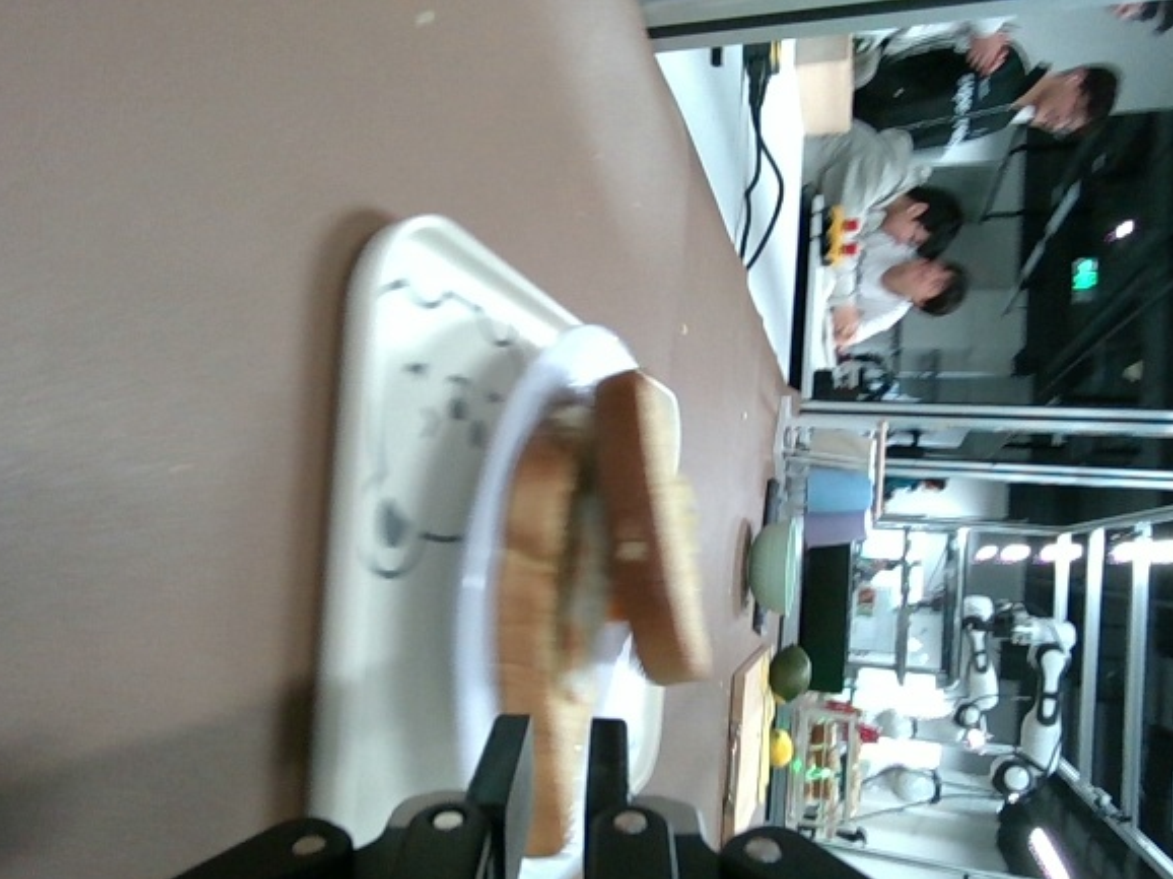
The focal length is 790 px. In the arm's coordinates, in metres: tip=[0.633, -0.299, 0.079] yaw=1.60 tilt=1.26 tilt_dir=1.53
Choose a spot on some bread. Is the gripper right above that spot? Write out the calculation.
Bread: pixel (648, 500)
Going straight down, the gripper lands at: (230, 737)
Error right in the picture ≈ 0.096 m
Error up in the picture ≈ 0.046 m
Picture right, in the arm's axes = (cos(yaw), sin(yaw)) = (cos(1.60), sin(1.60)) = (-0.029, 1.000)
Picture up, in the arm's axes = (-sin(yaw), cos(yaw)) = (-1.000, -0.029)
Move = error right × picture right + error up × picture up = 0.096 × (-0.029, 1.000) + 0.046 × (-1.000, -0.029) = (-0.049, 0.095) m
Target = tip + move = (0.633, -0.299) + (-0.049, 0.095) = (0.584, -0.204) m
Length of the move = √((-0.049)² + 0.095²) = 0.107 m
Lined up (within 0.02 m)? 0.107 ≥ 0.02, so no
